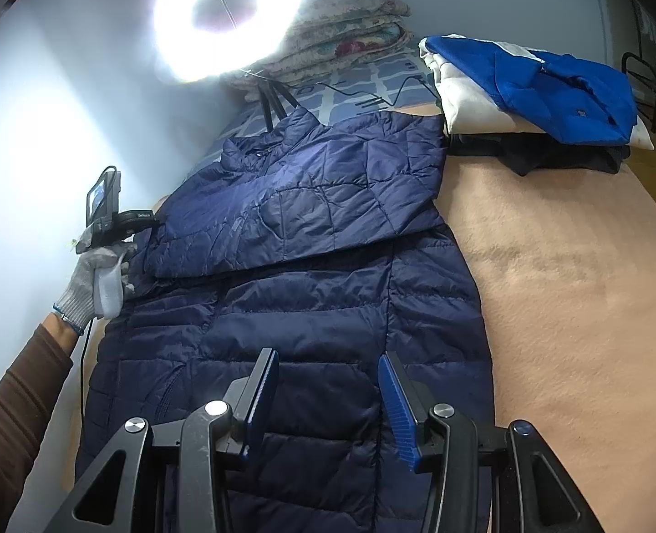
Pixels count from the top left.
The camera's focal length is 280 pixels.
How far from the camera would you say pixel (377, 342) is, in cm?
19 cm.
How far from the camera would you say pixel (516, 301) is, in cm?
19 cm.
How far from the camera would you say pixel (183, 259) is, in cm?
35 cm.
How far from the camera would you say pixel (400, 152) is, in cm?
32 cm.
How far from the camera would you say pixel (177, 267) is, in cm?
35 cm.
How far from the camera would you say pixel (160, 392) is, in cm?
23 cm.
